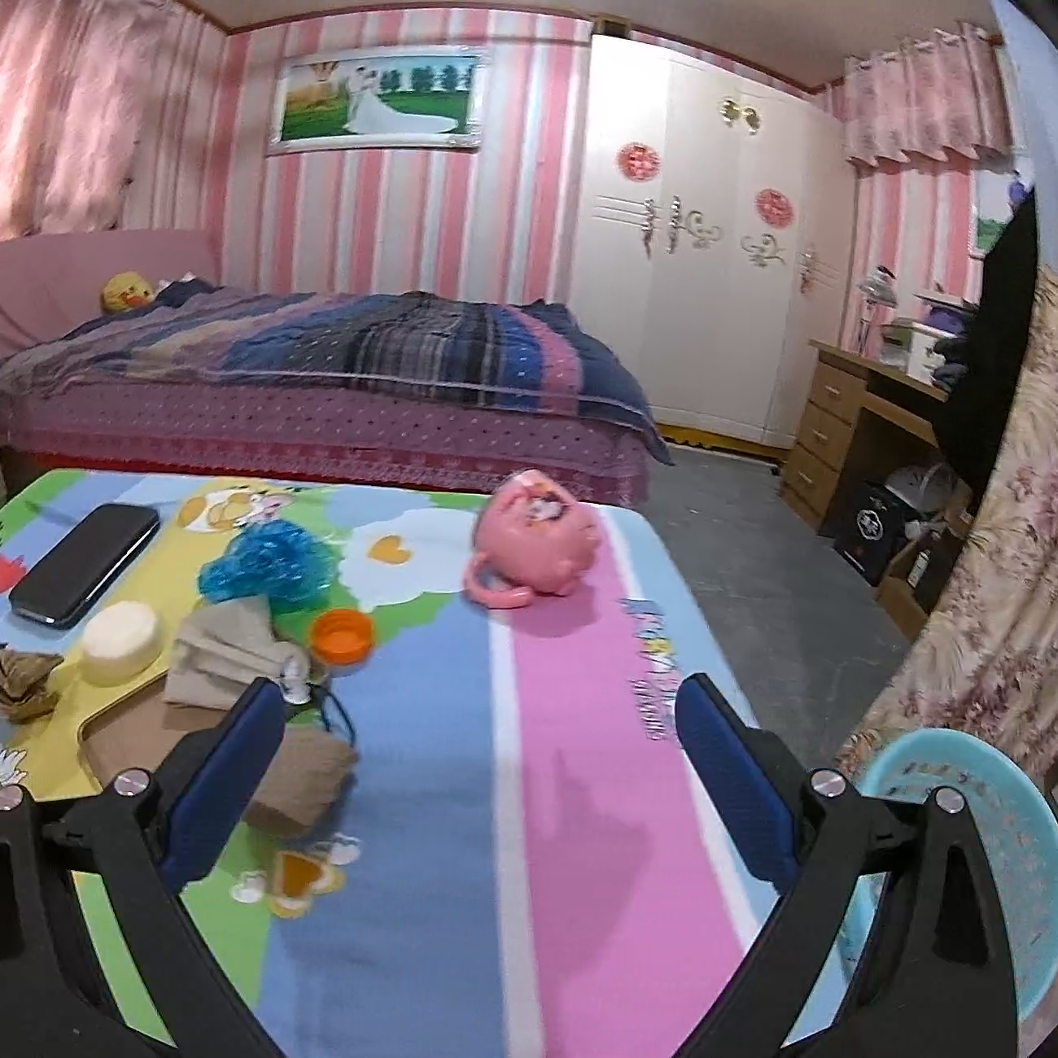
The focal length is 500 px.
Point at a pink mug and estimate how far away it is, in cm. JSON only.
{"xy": [536, 534], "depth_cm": 33.4}
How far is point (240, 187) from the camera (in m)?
2.353
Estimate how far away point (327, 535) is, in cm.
40.0
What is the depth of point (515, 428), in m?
1.063
